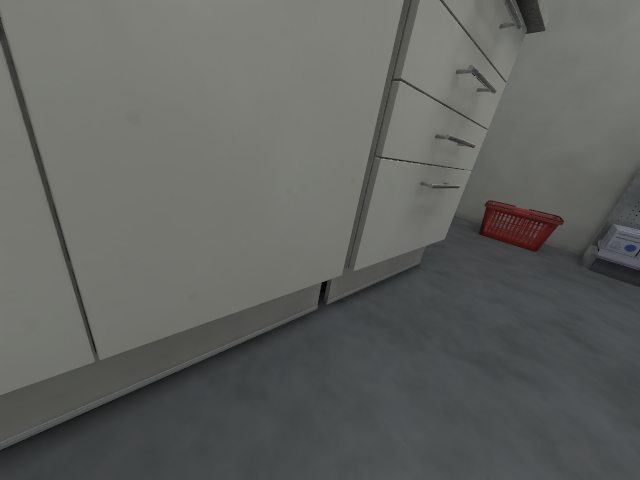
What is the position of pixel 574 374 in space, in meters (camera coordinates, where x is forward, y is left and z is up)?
(0.608, -0.662, -0.350)

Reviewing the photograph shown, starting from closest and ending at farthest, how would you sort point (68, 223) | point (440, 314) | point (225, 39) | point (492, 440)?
point (68, 223) → point (225, 39) → point (492, 440) → point (440, 314)

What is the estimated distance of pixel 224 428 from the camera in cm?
37.9

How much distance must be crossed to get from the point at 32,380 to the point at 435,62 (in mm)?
811

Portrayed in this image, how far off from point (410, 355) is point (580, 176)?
2.033 meters

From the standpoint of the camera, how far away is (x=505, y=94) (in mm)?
1854

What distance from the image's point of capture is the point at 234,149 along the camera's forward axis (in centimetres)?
30.1

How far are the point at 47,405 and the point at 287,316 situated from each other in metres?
0.413

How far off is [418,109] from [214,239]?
1.667 ft

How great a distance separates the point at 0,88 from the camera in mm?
175

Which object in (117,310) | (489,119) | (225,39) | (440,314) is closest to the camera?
(225,39)

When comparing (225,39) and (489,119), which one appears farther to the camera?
(489,119)

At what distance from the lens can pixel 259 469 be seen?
1.114ft

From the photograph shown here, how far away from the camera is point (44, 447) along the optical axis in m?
0.325

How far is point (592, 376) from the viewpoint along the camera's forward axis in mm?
611

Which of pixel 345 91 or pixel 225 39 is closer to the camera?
pixel 225 39

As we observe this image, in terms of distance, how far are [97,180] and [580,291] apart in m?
1.708

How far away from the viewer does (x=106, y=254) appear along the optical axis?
257mm

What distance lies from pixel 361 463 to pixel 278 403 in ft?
0.531

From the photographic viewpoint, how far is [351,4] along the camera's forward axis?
0.327 meters

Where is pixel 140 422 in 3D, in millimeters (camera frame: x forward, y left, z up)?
(369, 283, -288)

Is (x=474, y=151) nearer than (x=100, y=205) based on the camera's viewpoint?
No

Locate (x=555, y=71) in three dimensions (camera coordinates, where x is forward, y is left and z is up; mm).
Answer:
(1639, -1653, 1183)
